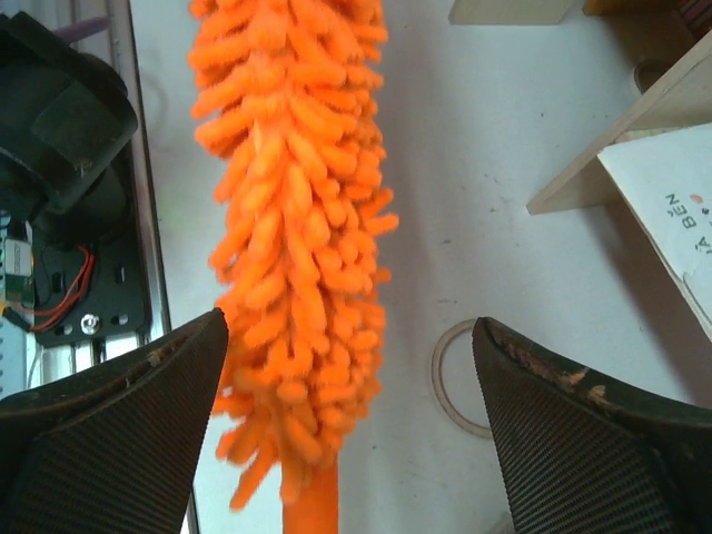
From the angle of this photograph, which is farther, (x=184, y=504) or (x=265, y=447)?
(x=265, y=447)

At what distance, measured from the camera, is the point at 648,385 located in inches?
14.88

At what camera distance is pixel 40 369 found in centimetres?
29.2

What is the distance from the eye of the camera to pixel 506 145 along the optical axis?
0.451 meters

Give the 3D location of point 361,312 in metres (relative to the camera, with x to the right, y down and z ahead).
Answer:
(0.002, 0.016, 0.175)

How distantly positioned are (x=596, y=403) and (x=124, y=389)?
8.7 centimetres

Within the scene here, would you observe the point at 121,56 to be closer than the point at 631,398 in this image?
No

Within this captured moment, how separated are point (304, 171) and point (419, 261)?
23.6 centimetres

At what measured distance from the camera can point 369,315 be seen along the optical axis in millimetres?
182

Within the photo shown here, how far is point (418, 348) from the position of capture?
13.81 inches

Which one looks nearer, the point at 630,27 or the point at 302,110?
the point at 302,110

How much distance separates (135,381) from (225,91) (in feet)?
0.367

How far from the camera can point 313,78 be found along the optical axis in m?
0.158

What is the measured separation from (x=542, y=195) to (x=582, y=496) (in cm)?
36.6

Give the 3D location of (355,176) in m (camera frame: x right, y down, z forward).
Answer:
(0.000, -0.037, 0.169)

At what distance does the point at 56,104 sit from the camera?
0.700 ft

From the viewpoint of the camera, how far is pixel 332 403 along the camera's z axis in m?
0.172
